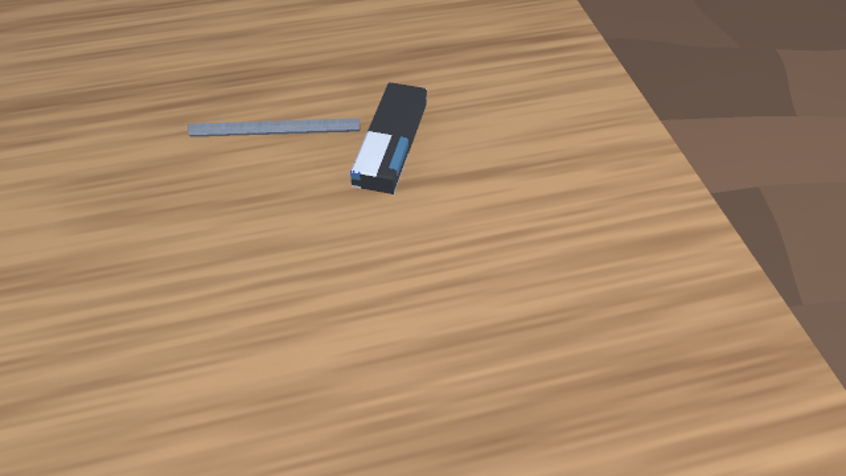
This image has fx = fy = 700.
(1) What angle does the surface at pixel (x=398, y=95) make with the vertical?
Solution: 90°.
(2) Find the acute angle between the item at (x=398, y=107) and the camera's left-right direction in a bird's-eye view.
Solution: 76°.
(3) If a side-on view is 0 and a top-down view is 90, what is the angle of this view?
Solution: 51°.
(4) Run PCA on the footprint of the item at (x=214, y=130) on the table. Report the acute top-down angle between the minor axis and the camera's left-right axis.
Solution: 86°.
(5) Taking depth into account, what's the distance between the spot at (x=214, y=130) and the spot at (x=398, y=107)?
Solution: 2.9 inches.
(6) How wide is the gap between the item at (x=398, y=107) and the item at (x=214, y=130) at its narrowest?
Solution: 0.2 inches.
